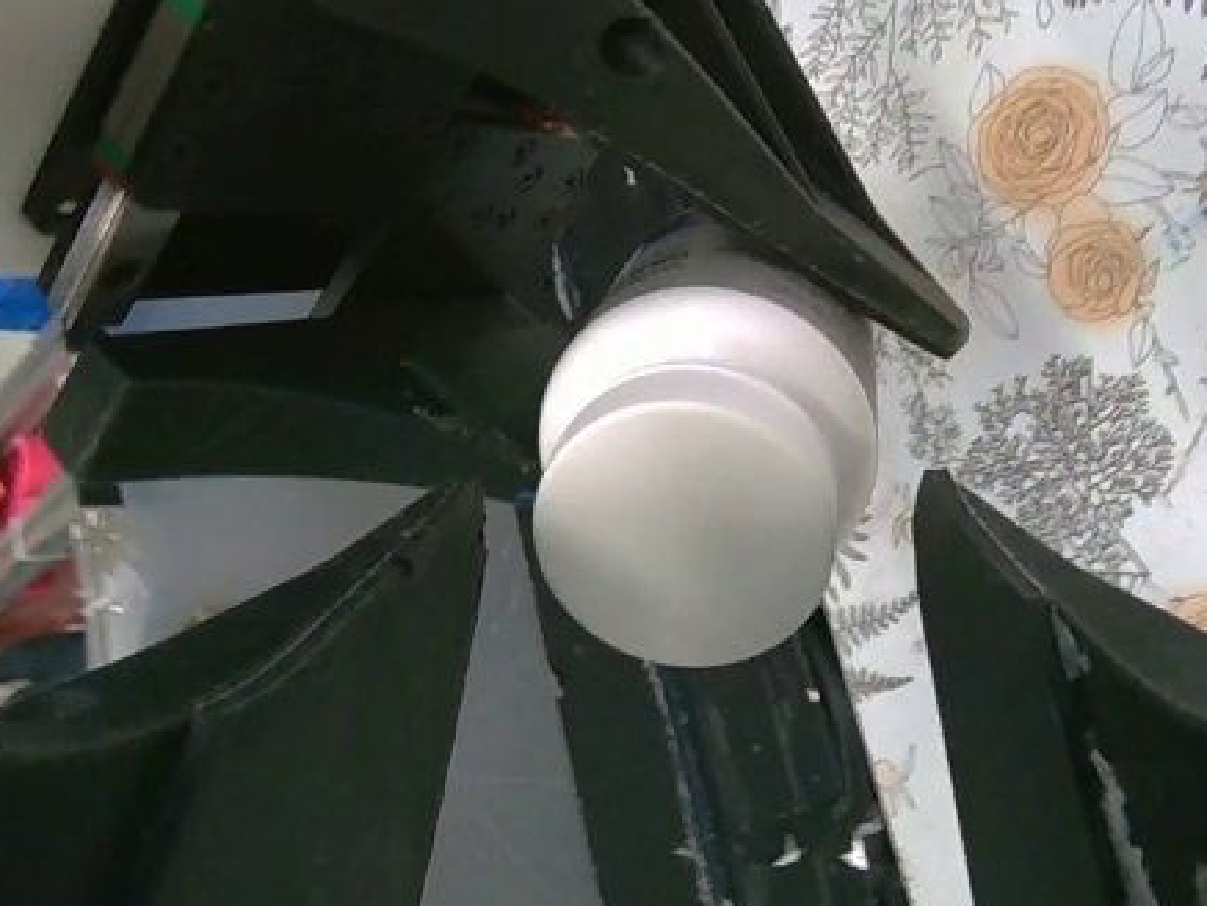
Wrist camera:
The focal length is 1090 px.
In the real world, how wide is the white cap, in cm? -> 3.9 cm.
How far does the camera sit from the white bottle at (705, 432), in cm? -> 13.2 cm.
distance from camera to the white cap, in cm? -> 13.5 cm.
